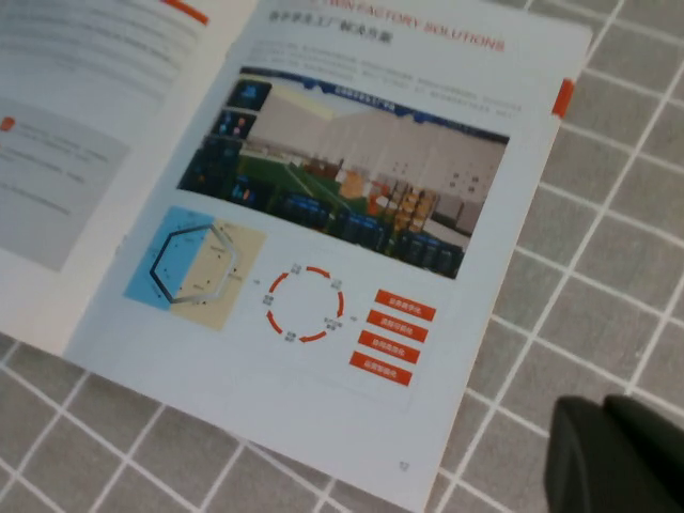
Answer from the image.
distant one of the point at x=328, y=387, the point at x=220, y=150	point at x=220, y=150
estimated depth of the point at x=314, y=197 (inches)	14.2
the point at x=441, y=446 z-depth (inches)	12.0
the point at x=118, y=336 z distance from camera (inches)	13.7
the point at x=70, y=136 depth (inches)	15.4
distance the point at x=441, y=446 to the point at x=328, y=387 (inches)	2.4
